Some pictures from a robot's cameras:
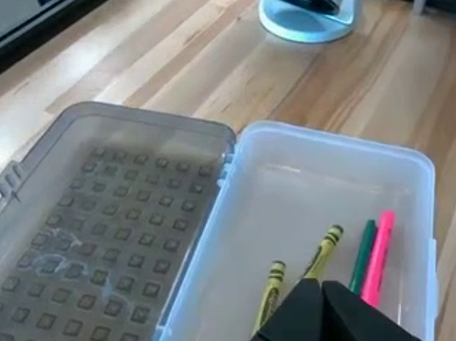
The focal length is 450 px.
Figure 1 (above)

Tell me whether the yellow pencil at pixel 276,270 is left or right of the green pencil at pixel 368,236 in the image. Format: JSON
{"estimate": "left"}

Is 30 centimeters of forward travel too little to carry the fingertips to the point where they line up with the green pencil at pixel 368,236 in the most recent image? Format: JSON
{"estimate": false}

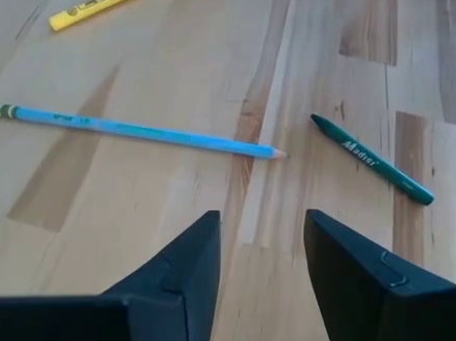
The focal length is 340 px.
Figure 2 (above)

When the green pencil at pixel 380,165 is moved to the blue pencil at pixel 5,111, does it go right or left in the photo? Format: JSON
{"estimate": "left"}

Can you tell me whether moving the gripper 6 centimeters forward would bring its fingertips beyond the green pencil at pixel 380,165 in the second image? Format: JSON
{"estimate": false}

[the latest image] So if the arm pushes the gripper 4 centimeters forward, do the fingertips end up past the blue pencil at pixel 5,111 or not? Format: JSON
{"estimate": false}

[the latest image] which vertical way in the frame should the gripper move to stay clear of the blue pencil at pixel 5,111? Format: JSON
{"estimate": "down"}

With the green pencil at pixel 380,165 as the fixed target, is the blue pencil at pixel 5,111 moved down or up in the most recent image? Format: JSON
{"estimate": "down"}

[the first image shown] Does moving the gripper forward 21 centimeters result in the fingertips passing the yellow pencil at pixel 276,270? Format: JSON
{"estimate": true}

